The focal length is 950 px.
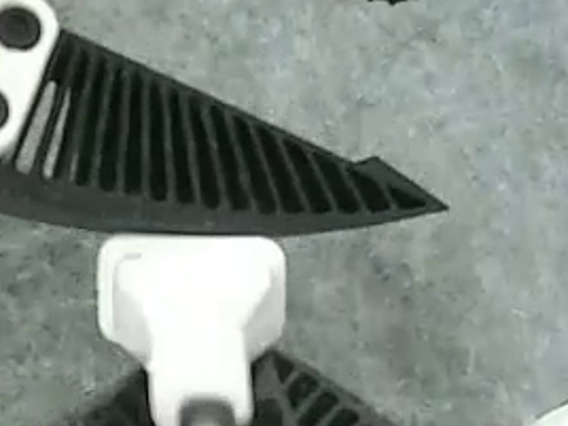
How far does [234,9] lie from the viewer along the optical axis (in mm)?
358

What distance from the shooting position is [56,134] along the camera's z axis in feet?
0.390

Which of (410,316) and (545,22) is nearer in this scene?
(410,316)

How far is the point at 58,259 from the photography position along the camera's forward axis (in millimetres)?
317

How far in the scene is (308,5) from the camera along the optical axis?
36.7cm

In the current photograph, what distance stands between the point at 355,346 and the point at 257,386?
21.7cm

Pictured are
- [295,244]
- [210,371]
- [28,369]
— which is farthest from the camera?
[295,244]

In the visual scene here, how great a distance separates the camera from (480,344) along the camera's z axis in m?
0.348

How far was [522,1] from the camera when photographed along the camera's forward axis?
15.50 inches

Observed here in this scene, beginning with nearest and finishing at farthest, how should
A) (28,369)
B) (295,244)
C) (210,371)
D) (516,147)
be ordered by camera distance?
(210,371), (28,369), (295,244), (516,147)

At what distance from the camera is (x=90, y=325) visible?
0.314 metres

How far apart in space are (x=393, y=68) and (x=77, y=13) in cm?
12.0

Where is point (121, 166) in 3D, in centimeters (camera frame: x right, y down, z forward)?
(-2.1, -0.6, 12.2)

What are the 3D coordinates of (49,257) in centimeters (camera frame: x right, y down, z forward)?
(-7.7, 1.5, 31.6)

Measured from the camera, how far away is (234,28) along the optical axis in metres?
0.356

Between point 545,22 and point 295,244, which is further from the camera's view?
point 545,22

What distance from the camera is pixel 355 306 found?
33.9cm

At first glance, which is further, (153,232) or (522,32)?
(522,32)

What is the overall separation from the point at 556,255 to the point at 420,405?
8.2cm

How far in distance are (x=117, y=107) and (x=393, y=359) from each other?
232 mm

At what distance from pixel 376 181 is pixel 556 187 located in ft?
0.820

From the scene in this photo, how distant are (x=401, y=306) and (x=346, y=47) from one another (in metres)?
0.101

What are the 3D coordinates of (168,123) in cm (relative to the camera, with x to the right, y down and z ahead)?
(-1.5, -1.2, 12.7)
